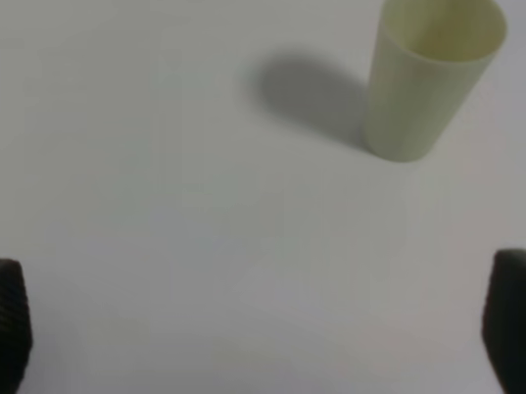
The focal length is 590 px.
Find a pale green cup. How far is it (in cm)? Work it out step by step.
Pixel: (434, 67)
Endpoints: (376, 37), (465, 98)
Apparent size = √((465 - 376)² + (98 - 37)²) = 108 px
True size ≈ 5.9 cm
Distance = focal length × true size / apparent size = 590 × 5.9 / 108 = 32.2 cm
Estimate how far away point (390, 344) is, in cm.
32.1
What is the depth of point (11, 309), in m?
0.116
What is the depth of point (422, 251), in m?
0.353
